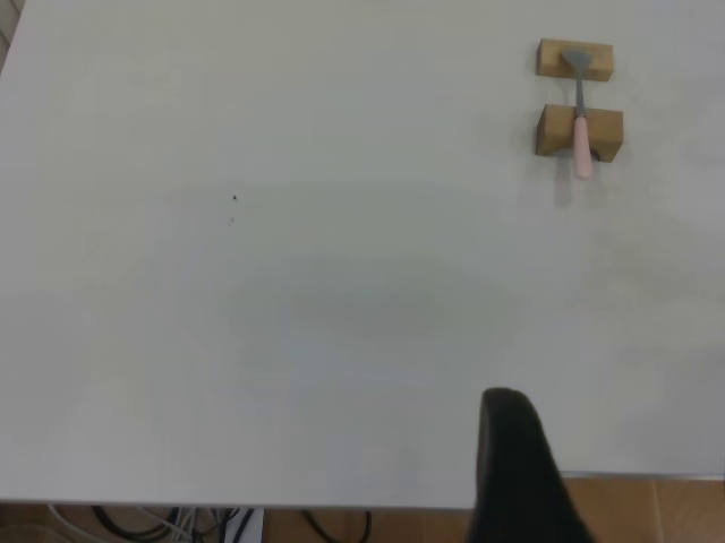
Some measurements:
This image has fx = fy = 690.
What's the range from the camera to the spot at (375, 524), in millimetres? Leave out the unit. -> 1390
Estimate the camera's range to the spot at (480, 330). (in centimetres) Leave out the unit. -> 50.2
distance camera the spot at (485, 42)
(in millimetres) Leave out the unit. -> 621
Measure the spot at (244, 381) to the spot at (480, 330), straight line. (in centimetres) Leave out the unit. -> 17.3
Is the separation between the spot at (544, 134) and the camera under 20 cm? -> No
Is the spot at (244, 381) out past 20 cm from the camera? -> Yes
